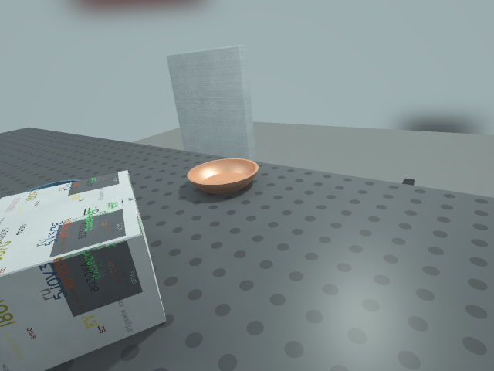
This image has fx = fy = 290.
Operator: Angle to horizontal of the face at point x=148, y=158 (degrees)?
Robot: About 0°
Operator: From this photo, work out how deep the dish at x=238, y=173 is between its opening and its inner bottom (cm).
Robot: About 2 centimetres
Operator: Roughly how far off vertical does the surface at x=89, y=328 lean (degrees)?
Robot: About 0°
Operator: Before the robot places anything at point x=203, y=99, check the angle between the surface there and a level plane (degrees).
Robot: About 90°
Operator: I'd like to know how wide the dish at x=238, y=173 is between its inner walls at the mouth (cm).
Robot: About 10 centimetres
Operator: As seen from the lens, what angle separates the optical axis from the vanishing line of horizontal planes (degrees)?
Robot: About 24°
